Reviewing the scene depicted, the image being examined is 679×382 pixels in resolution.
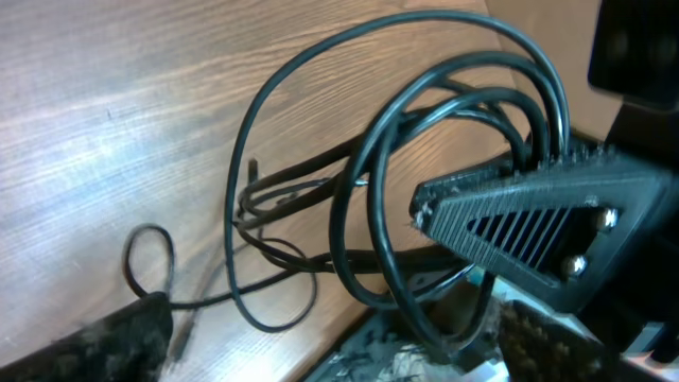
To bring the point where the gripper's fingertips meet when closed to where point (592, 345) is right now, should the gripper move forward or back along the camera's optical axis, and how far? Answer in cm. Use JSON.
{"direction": "back", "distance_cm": 2.7}

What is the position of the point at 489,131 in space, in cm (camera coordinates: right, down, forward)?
(29.4, -11.9, 67.7)

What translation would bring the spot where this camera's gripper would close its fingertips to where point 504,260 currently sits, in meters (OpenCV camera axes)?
(0.063, -0.008, 0.035)

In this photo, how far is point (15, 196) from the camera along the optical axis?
28.3cm

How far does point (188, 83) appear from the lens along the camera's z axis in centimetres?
36.8

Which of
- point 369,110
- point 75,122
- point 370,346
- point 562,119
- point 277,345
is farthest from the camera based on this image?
point 369,110

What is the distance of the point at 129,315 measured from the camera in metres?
0.076

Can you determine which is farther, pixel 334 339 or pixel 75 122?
pixel 334 339

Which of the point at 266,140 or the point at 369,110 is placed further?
the point at 369,110

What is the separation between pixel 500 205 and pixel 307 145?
34.3 cm

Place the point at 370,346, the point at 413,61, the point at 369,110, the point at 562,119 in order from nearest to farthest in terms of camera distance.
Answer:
1. the point at 562,119
2. the point at 370,346
3. the point at 369,110
4. the point at 413,61

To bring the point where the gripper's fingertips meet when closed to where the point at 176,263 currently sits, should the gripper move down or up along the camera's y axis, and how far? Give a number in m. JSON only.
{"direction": "down", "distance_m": 0.039}

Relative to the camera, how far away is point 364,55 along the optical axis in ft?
1.682

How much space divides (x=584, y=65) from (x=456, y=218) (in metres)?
0.729

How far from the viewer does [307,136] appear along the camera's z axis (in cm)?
44.4

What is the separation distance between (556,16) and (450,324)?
2.076 ft

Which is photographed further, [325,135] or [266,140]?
[325,135]

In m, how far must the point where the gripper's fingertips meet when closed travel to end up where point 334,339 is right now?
0.377

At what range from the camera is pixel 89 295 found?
0.996ft

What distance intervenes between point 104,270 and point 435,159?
47.7 centimetres

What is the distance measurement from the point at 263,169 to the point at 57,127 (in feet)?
0.634

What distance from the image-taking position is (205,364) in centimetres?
35.2

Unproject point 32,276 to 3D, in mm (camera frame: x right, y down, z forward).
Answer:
(-256, 71, 284)

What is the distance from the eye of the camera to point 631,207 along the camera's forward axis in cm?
11.8

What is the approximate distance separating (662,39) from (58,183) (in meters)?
0.405

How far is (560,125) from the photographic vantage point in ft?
0.424

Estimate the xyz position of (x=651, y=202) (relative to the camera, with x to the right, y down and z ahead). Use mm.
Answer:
(107, 4, 117)
